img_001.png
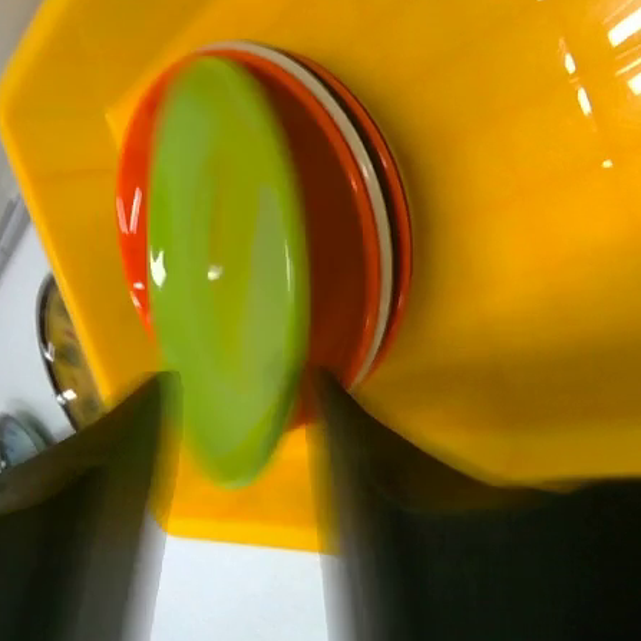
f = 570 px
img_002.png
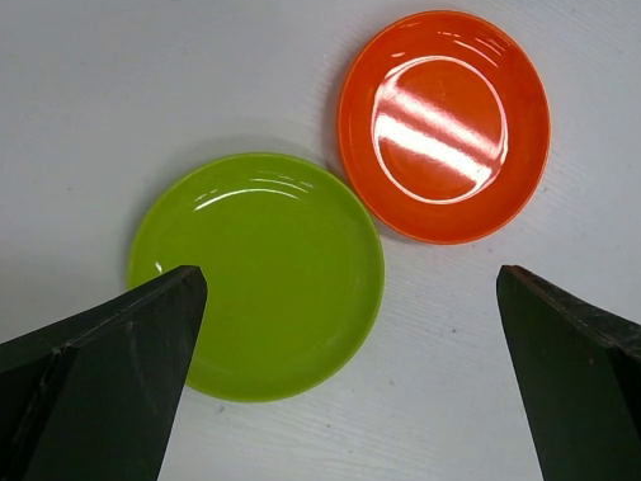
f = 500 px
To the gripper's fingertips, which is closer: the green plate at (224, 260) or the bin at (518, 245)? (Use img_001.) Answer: green plate
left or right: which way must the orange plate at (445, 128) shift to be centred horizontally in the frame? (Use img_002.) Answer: left
